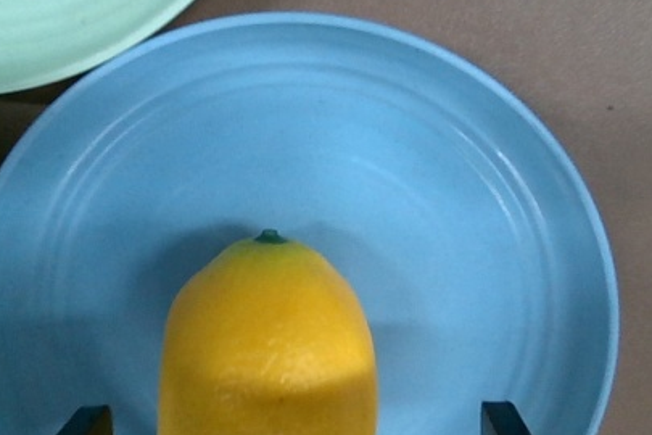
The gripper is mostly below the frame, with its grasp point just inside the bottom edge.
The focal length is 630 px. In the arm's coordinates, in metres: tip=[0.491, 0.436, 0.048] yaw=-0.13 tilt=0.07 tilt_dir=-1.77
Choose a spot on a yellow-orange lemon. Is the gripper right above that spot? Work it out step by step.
Yellow-orange lemon: pixel (272, 397)
Going straight down, the gripper lands at: (297, 414)
Error right in the image: about -0.006 m
Error up in the image: about 0.011 m
Image right, in the arm's axes = (cos(yaw), sin(yaw)) = (cos(-0.13), sin(-0.13)) = (0.992, -0.130)
Image up, in the arm's axes = (-sin(yaw), cos(yaw)) = (0.130, 0.992)
Move = error right * image right + error up * image up = -0.006 * (0.992, -0.130) + 0.011 * (0.130, 0.992) = (-0.005, 0.012) m
Target = tip + move = (0.491, 0.436) + (-0.005, 0.012) = (0.486, 0.448) m
Distance to move = sqrt((-0.005)^2 + 0.012^2) = 0.013 m
Lined up (within 0.02 m)? 0.013 < 0.02, so yes
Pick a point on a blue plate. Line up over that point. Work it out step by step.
Blue plate: pixel (464, 203)
Going straight down, the gripper lands at: (297, 414)
Error right in the image: about 0.050 m
Error up in the image: about 0.048 m
Image right, in the arm's axes = (cos(yaw), sin(yaw)) = (cos(-0.13), sin(-0.13)) = (0.992, -0.130)
Image up, in the arm's axes = (-sin(yaw), cos(yaw)) = (0.130, 0.992)
Move = error right * image right + error up * image up = 0.050 * (0.992, -0.130) + 0.048 * (0.130, 0.992) = (0.056, 0.041) m
Target = tip + move = (0.491, 0.436) + (0.056, 0.041) = (0.547, 0.477) m
Distance to move = sqrt(0.056^2 + 0.041^2) = 0.069 m
Lined up already (within 0.02 m)? 0.069 >= 0.02, so no
